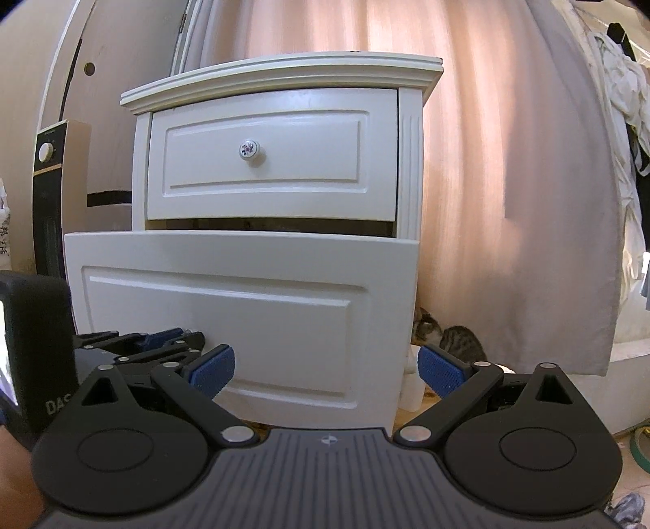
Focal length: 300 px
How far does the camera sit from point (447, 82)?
Its depth is about 692 millimeters.
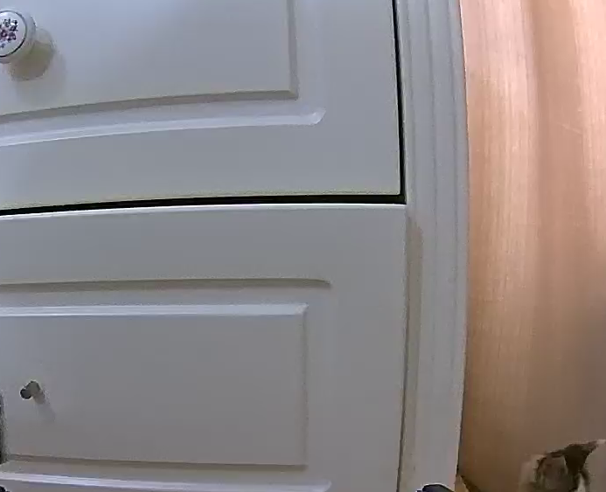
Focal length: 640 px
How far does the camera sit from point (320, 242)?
Its depth is about 322 millimeters.
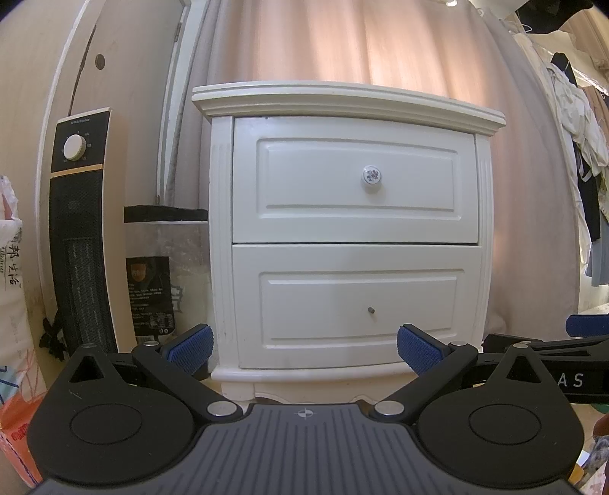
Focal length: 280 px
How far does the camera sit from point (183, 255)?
Its depth is about 546 millimeters.
